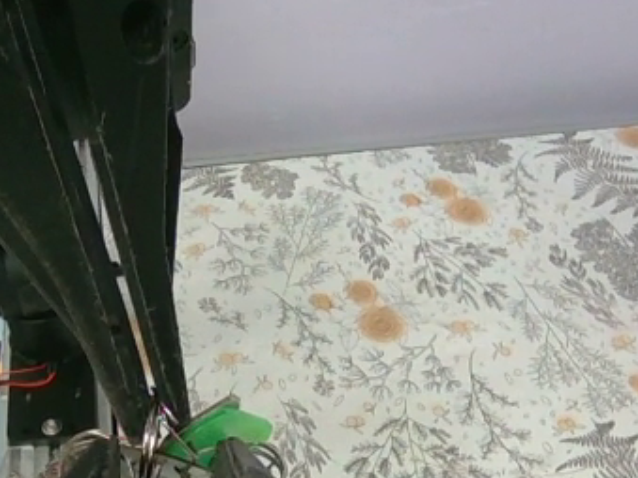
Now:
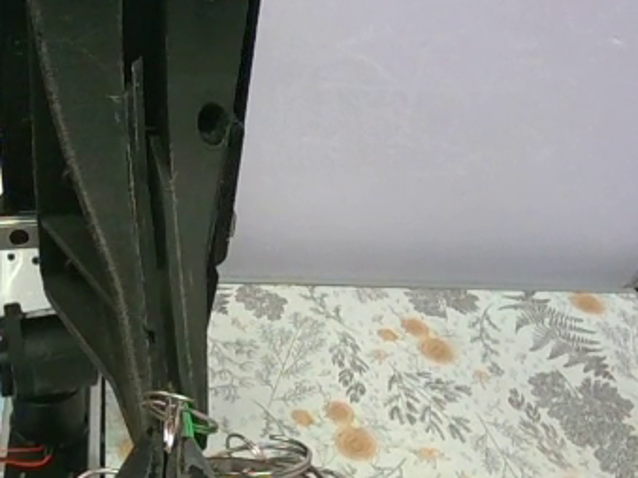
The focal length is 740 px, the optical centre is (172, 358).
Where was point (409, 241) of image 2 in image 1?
[429, 92]
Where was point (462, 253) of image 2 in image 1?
[490, 98]
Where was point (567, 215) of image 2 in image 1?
[610, 38]
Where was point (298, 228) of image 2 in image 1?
[304, 92]
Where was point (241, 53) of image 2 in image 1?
moved
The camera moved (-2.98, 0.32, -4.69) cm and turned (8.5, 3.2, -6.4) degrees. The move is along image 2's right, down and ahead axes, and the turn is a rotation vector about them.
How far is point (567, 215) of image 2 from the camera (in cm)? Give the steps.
Same point in image 1: (610, 38)
Lens distortion: too large to triangulate
Depth ≈ 90.2 cm
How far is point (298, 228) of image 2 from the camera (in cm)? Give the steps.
Same point in image 1: (304, 92)
Lens distortion: small
Without the rotation = (304, 92) rotated by (-8.5, -3.2, 6.4) degrees = (279, 225)
Parallax in x = 279 - 298 = -19 px
Pixels from centre = 279 - 172 = 107 px
Depth = (focal length · move right - pixels from centre · move ahead) / parallax = (740 · (-2.98) - 107 · (-4.69)) / (-19) = (-2205.2 - (-501.83)) / (-19) = -1703.37 / (-19) = 89.7 cm
